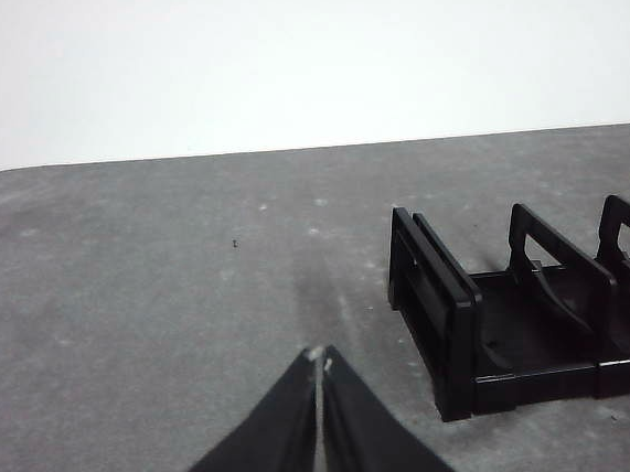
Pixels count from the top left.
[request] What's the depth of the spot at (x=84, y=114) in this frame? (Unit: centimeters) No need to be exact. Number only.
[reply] 69
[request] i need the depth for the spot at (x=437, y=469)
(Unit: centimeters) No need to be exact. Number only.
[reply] 7
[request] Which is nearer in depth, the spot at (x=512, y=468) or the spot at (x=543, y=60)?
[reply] spot at (x=512, y=468)
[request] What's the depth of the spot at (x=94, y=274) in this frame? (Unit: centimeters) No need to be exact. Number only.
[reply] 44
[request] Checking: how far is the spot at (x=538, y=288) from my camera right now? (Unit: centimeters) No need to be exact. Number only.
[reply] 35
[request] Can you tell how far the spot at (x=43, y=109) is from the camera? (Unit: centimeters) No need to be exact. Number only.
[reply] 68
